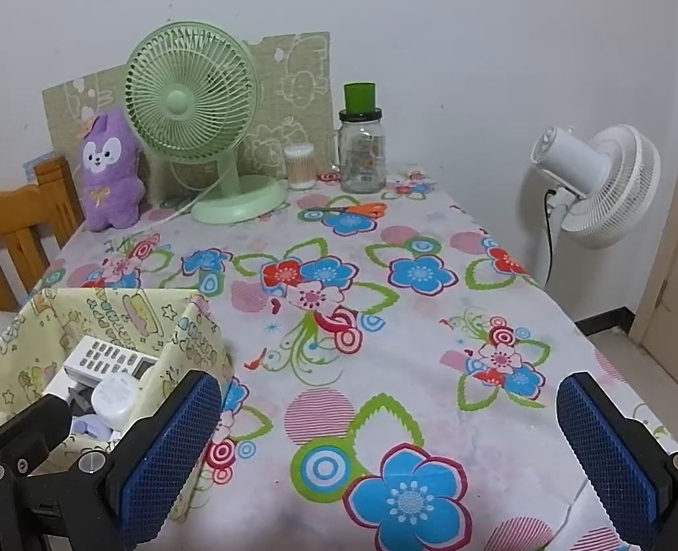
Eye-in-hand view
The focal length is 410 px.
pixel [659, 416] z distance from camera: 94.3 centimeters.
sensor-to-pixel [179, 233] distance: 62.5 centimeters.
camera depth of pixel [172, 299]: 31.1 centimeters.
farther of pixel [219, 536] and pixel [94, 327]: Pixel [94, 327].
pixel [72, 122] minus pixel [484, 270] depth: 18.2 centimeters.
